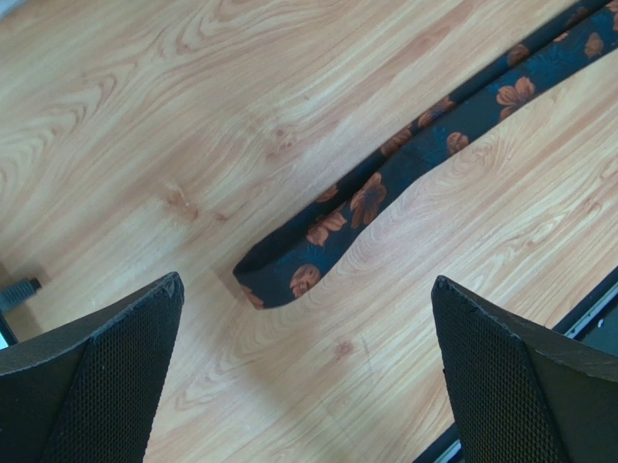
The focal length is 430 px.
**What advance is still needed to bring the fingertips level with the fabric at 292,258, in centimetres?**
That'd be 10.0 centimetres.

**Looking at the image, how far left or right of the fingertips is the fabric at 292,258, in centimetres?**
That's 1.2 centimetres to the left.

